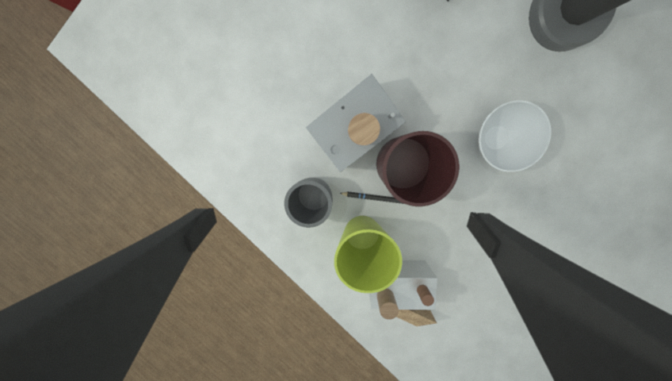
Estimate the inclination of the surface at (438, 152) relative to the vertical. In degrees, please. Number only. 2
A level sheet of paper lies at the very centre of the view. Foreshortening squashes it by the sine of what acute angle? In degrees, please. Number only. 80
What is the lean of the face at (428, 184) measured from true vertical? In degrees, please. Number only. 2
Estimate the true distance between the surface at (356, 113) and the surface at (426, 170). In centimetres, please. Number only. 14
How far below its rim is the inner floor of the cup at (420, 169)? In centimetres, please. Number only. 8
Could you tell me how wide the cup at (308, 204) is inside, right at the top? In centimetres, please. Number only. 5
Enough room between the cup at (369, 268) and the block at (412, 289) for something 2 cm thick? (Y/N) N
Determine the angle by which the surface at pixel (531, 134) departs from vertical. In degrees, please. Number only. 33
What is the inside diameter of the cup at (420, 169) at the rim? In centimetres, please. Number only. 7
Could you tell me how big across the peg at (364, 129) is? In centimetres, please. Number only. 3
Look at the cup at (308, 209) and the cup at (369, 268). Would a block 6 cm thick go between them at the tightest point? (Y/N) N
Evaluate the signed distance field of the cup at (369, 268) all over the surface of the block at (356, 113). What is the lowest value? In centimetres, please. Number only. 7
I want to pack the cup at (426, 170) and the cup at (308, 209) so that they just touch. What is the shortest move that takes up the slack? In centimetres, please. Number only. 6
